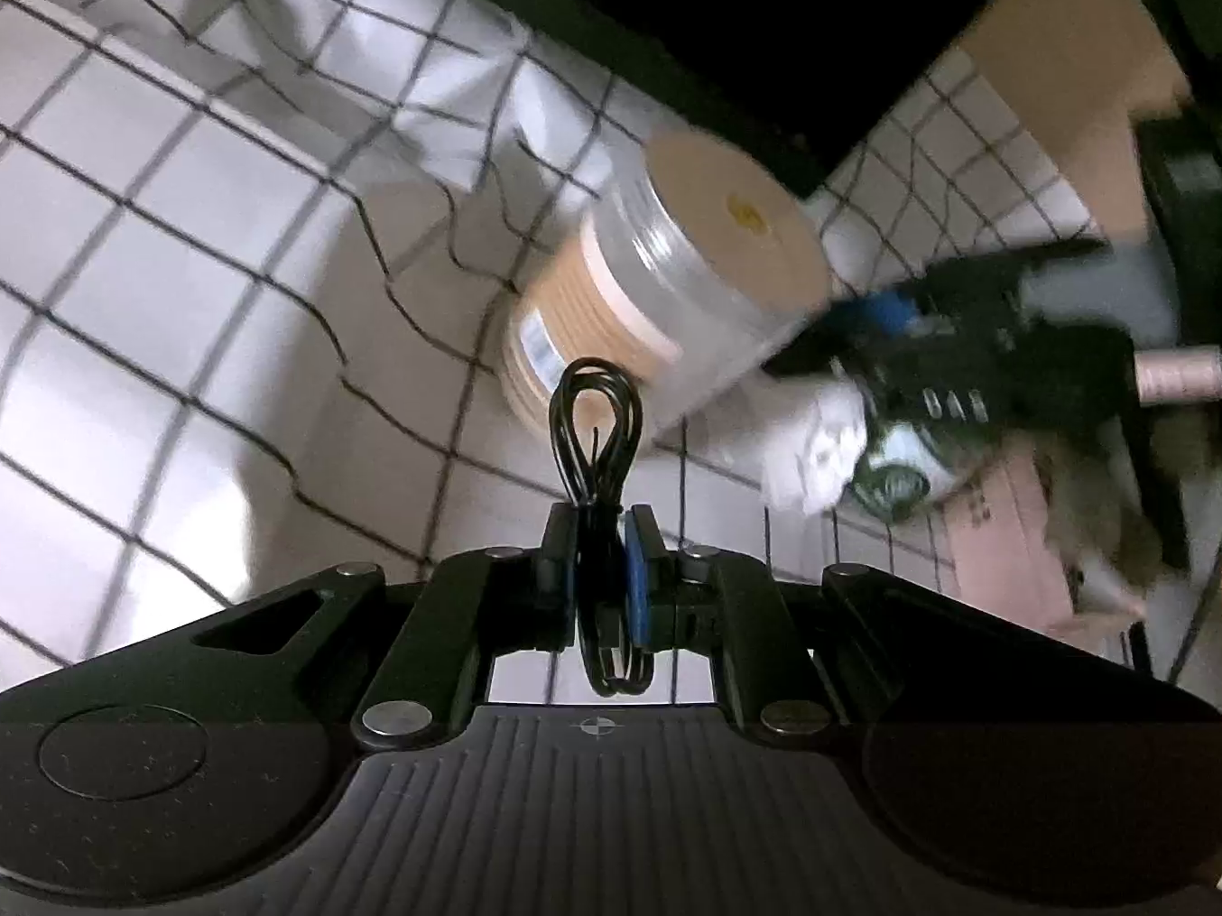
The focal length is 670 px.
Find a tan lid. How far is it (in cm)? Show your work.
Pixel: (739, 220)
Endpoints: (669, 133), (815, 308)
Span in pixels = √((815 - 669)² + (308 - 133)²) = 228 px
True span ≈ 6.8 cm
Distance from the camera = focal length × true span / span in pixels = 670 × 6.8 / 228 = 20.0 cm
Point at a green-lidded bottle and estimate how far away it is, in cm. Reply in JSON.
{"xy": [901, 476], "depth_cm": 28.2}
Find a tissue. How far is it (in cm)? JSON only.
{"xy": [810, 449], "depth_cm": 28.2}
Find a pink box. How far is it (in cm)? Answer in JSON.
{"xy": [1008, 540], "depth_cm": 32.5}
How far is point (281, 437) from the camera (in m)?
0.151
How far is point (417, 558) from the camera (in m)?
0.187
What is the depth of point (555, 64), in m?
0.289
